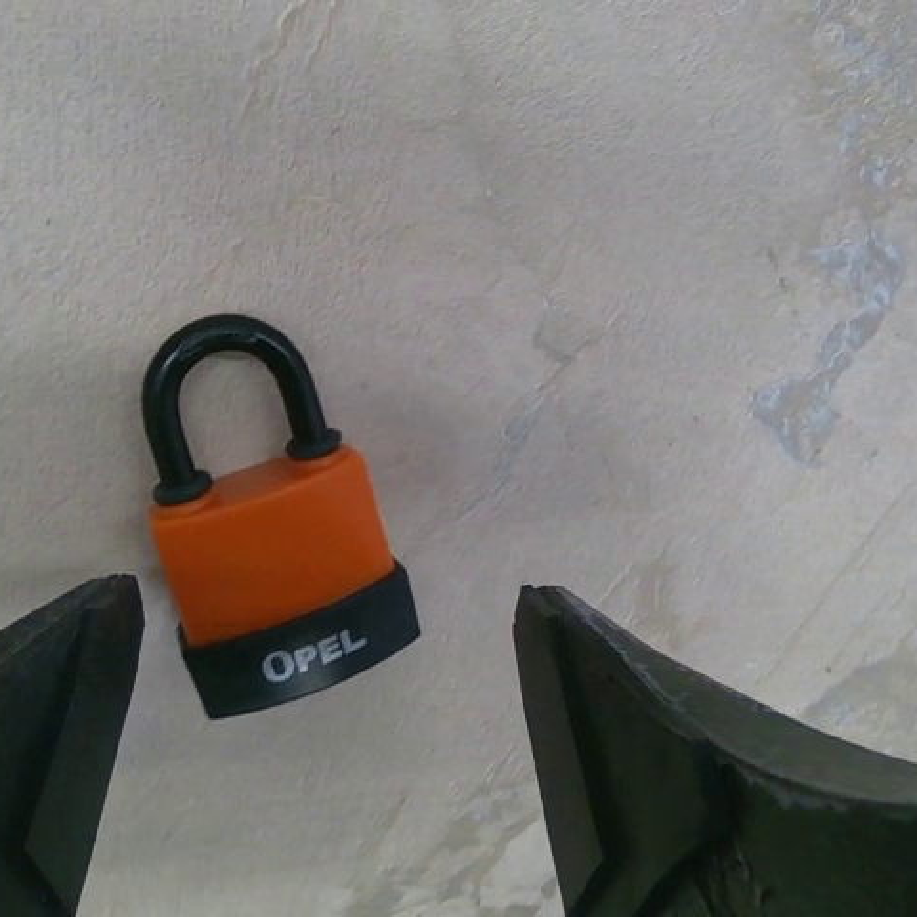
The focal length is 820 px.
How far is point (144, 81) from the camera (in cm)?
13.8
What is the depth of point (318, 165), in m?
0.15
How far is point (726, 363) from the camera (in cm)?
19.7
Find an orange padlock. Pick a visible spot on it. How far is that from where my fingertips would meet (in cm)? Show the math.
Where the fingertips would meet: at (325, 600), depth ≈ 14.8 cm
Orange padlock: at (287, 577), depth ≈ 15.2 cm
Ahead = object depth - fingertip depth = 15.2 - 14.8 = 0.4 cm
Right of the fingertips ≈ -0.7 cm
Down from the fingertips ≈ -0.3 cm
Distance = sqrt(ahead^2 + right^2 + down^2) = sqrt(0.4^2 + (-0.7)^2 + (-0.3)^2) = 0.9 cm
